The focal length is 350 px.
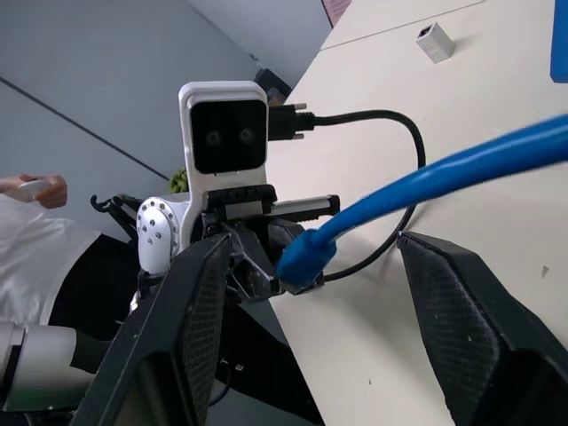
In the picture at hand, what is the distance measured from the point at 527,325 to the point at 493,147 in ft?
0.103

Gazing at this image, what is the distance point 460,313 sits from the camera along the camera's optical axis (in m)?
0.069

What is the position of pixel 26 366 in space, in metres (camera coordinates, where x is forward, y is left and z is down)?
(0.292, 0.213, 0.129)

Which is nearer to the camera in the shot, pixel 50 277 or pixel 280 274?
pixel 280 274

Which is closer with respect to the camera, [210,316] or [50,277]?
[210,316]

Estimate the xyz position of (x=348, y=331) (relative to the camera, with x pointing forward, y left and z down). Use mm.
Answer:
(263, -52, 89)

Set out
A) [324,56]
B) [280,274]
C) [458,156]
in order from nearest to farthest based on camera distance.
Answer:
[458,156]
[280,274]
[324,56]

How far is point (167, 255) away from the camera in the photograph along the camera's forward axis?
0.853 ft

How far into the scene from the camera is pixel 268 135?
0.667ft

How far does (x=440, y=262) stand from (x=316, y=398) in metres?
0.216

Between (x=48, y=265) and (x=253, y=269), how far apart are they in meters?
0.915

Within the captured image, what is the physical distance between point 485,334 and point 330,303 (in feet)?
0.778

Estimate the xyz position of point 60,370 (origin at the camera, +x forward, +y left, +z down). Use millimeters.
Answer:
(303, 191, 138)

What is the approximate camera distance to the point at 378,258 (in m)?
0.278

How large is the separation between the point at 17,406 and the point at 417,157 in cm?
39.4

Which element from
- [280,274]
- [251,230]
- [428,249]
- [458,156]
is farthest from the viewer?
[251,230]

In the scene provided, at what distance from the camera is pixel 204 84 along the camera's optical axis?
0.567 feet

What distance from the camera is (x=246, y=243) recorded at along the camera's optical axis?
6.44 inches

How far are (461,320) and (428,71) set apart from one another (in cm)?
35.6

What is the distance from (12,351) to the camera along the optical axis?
0.292 metres

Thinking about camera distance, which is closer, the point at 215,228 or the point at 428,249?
the point at 428,249

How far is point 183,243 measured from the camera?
0.212m

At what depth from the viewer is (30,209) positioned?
89.0 cm
